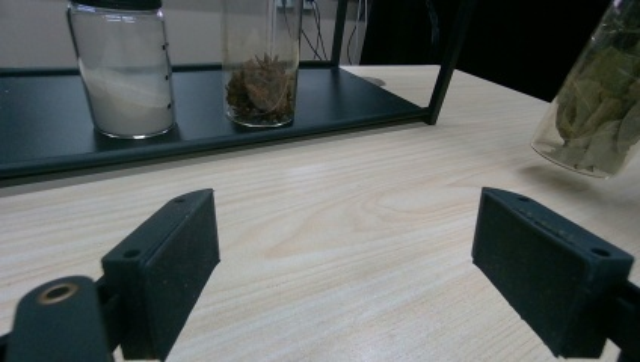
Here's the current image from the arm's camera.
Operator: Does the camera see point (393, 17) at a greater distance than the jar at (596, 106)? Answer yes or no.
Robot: yes
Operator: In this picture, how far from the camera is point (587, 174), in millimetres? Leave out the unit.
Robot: 264
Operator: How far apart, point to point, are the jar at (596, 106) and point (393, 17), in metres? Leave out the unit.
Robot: 1.302
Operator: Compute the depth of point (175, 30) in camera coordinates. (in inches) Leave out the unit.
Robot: 54.4
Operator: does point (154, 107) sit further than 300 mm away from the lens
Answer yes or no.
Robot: no
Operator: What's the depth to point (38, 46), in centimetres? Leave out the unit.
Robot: 121.2
